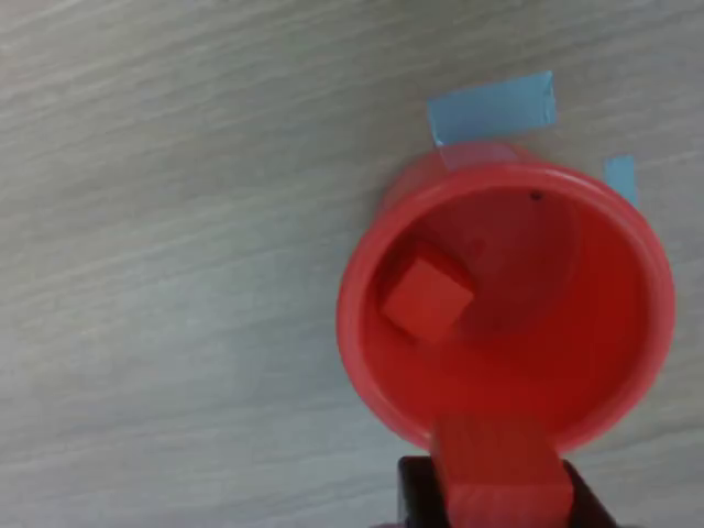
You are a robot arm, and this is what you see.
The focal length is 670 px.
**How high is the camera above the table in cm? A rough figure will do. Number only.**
25

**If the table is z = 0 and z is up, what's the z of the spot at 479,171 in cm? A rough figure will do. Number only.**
7

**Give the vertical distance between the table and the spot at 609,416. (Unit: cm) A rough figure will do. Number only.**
7

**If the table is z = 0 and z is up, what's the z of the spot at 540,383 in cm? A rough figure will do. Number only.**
5

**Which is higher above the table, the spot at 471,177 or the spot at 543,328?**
spot at 471,177

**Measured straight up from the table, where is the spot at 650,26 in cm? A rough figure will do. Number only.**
0

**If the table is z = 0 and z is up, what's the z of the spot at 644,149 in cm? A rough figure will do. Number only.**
0

